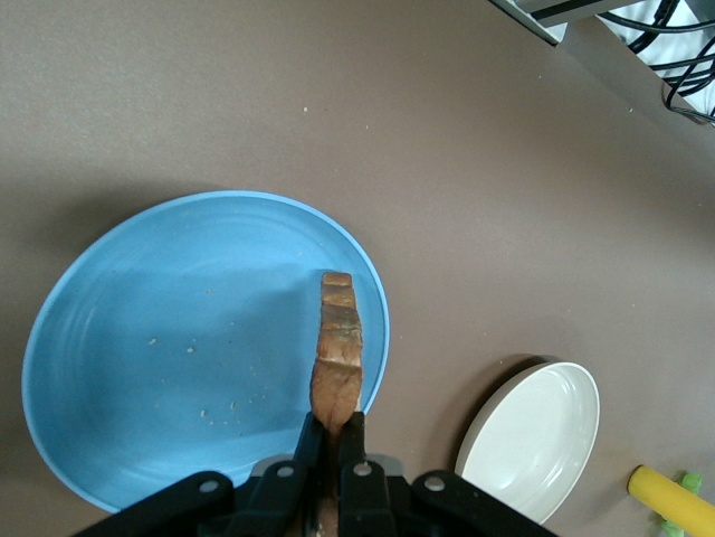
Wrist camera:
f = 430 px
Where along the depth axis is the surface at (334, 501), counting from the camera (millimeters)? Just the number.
134
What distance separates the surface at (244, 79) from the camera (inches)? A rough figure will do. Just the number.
9
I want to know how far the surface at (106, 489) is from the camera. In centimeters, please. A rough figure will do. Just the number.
23
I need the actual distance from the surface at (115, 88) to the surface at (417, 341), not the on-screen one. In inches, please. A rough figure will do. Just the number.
10
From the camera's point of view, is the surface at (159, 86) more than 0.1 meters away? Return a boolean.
true
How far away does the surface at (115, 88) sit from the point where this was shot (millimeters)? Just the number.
210
